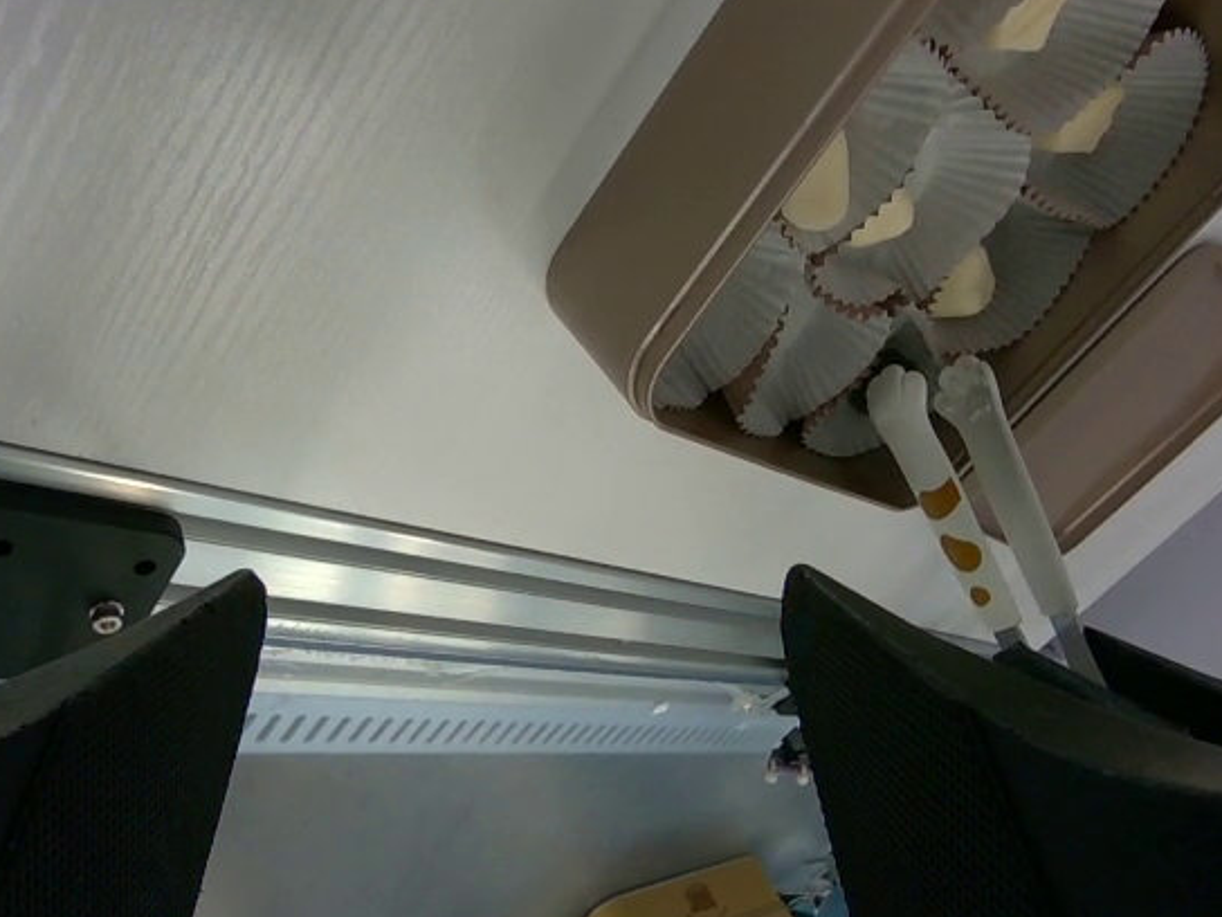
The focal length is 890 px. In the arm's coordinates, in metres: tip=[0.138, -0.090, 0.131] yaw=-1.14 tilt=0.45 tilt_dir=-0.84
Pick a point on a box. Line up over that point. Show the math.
Box: pixel (688, 189)
Where the gripper would land: (320, 224)
Error right in the picture ≈ 0.088 m
Error up in the picture ≈ 0.008 m
Picture right, in the arm's axes = (cos(yaw), sin(yaw)) = (cos(-1.14), sin(-1.14)) = (0.418, -0.909)
Picture up, in the arm's axes = (-sin(yaw), cos(yaw)) = (0.909, 0.418)
Move = error right · picture right + error up · picture up = 0.088 · (0.418, -0.909) + 0.008 · (0.909, 0.418) = (0.044, -0.077) m
Target = tip + move = (0.138, -0.090) + (0.044, -0.077) = (0.182, -0.167) m
Length of the move = √(0.044² + (-0.077)²) = 0.089 m
Lined up before moving (within 0.02 m)? 0.089 ≥ 0.02, so no
